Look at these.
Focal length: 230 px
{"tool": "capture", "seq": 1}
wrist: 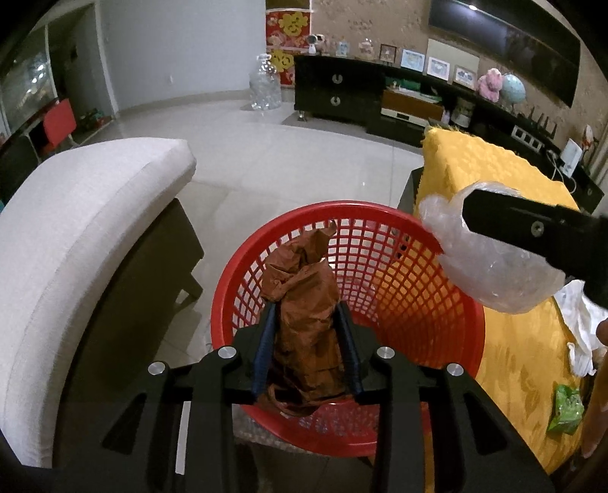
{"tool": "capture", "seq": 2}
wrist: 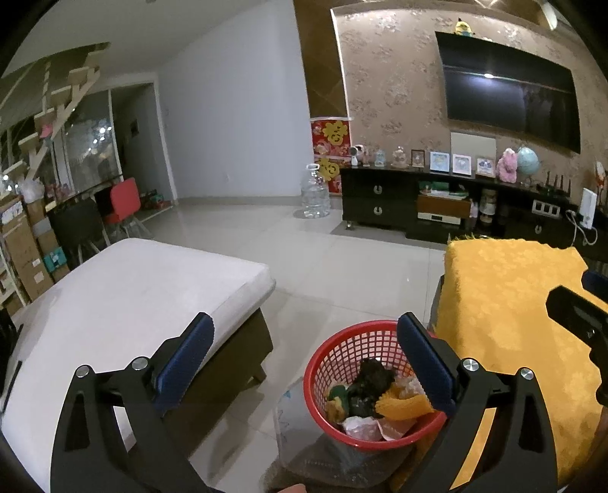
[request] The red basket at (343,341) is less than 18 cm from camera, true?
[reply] No
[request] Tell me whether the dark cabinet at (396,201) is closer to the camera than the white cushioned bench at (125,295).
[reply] No
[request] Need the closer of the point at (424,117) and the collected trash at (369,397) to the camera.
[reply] collected trash at (369,397)
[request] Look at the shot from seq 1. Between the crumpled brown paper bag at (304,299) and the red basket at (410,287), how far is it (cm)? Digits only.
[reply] 16.2
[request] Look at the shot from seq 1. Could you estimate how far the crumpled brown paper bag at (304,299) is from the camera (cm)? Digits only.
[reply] 11.4
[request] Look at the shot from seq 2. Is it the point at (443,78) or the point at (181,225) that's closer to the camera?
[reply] point at (443,78)
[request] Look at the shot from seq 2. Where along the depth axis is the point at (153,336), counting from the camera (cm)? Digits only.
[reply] 33.2
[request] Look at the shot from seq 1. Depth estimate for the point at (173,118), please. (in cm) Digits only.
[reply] 150.6
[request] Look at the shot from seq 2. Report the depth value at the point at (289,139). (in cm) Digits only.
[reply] 196.9
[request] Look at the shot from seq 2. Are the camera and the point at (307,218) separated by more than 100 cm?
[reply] Yes
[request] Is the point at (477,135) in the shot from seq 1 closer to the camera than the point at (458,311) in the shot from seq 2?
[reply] No
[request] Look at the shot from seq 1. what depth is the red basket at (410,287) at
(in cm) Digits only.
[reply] 23.0
